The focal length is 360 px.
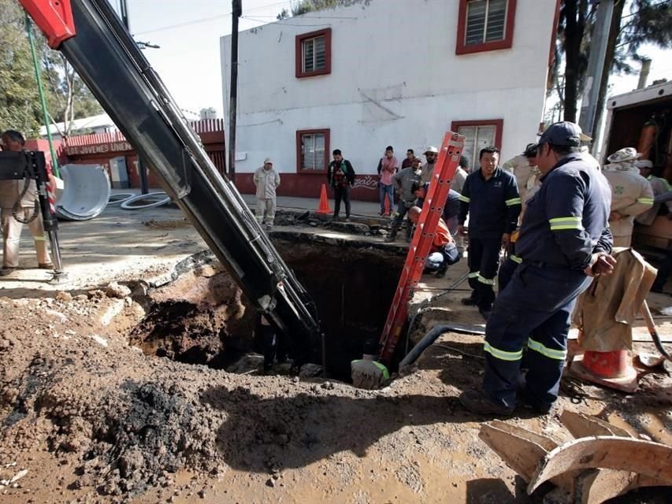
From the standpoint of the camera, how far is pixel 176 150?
2.89 metres

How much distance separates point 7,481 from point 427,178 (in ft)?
20.7

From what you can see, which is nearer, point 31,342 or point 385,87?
point 31,342

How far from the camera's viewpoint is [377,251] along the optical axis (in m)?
6.46

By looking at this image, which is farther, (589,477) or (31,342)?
(31,342)

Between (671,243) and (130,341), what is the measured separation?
23.1 feet

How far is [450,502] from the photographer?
1.83 meters

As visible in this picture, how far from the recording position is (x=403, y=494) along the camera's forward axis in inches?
73.7

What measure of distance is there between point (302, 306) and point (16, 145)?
378cm

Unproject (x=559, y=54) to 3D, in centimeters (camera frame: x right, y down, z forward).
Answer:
(827, -732, 1362)

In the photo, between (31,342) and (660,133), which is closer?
(31,342)

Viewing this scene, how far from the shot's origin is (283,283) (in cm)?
391

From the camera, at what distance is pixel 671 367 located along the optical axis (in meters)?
2.91

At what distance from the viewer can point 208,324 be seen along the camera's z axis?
526cm

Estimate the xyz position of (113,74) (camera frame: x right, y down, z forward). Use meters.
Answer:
(-1.63, -1.30, 2.60)

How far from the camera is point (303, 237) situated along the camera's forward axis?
22.9 feet

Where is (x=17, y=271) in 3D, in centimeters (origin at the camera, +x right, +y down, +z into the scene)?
(-419, 25, 464)

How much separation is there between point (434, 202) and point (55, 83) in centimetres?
3352

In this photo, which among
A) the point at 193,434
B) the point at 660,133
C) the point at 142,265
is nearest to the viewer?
the point at 193,434

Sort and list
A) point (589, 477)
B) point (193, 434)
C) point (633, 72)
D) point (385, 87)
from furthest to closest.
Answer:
point (633, 72)
point (385, 87)
point (193, 434)
point (589, 477)

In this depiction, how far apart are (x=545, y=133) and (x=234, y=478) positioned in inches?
107

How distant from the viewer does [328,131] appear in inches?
474

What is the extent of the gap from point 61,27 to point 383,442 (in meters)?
3.41
